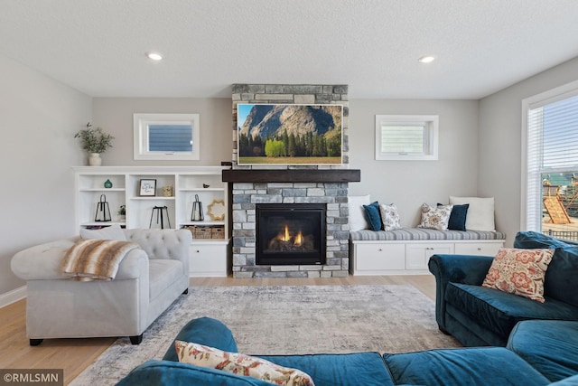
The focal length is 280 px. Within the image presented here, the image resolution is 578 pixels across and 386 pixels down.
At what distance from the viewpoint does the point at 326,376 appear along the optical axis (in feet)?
3.57

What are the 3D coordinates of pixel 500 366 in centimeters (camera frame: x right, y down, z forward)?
(90, 73, 119)

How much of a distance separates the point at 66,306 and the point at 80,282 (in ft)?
0.71

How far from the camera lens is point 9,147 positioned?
2.97 metres

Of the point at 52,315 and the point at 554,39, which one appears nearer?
the point at 52,315

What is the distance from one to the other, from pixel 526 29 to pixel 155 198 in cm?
447

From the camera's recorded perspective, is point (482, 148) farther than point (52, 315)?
Yes

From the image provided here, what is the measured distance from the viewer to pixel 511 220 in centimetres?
388

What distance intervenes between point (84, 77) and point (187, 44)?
177 centimetres

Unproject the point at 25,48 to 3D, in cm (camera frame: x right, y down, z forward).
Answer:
(-258, -142, 277)

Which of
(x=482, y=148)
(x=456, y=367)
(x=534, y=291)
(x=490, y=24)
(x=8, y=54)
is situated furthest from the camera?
(x=482, y=148)

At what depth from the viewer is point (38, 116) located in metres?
3.33

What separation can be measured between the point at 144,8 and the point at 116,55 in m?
1.03

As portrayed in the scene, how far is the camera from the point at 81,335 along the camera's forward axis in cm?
214

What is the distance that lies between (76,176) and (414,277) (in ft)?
16.0

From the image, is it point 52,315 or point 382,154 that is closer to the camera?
point 52,315

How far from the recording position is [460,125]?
14.7 feet

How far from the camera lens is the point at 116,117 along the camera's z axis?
4.32 metres

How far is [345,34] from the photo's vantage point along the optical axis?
2508mm

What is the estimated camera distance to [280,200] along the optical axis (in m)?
3.86

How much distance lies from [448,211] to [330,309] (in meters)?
2.62

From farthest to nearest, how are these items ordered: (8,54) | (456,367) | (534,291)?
(8,54) > (534,291) > (456,367)

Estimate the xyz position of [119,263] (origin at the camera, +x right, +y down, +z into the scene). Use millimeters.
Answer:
(-1255, 522, 2092)
